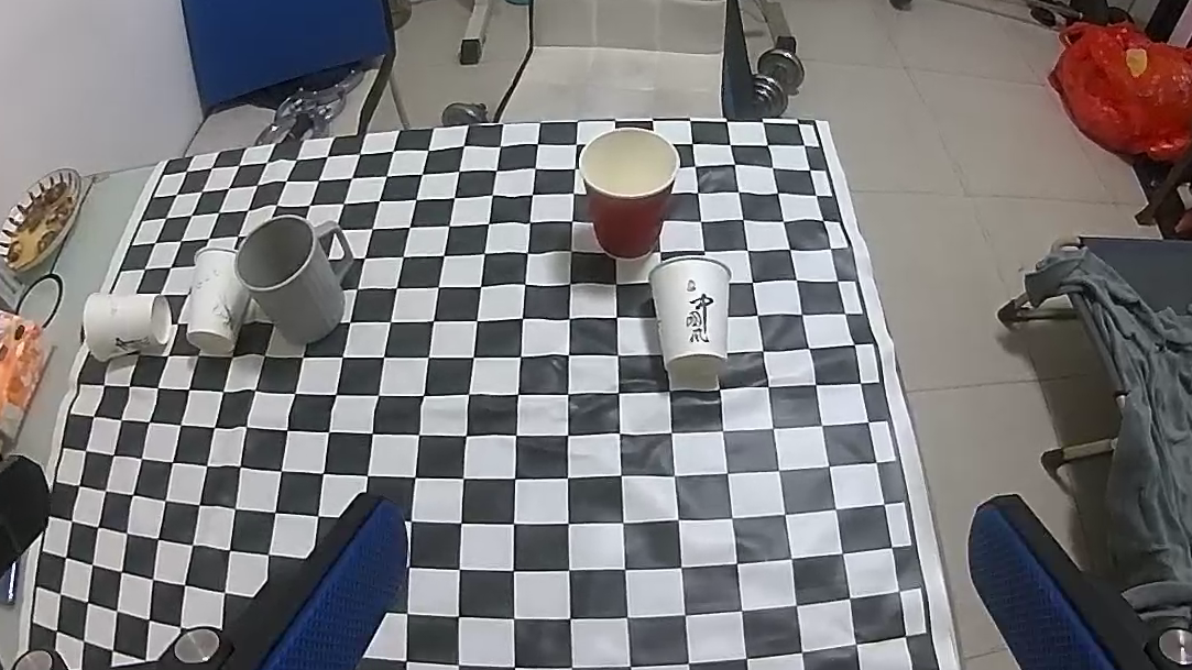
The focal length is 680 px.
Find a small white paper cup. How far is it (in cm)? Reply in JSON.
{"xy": [216, 298], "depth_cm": 56.4}
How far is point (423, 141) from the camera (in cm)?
77.2
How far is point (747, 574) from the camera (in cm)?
52.8
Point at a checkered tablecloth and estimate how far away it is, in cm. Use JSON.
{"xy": [516, 474], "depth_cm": 56.0}
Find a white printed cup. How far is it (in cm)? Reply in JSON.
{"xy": [695, 320], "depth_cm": 59.1}
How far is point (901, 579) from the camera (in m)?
0.531
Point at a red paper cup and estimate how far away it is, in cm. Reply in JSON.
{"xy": [626, 191], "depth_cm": 60.1}
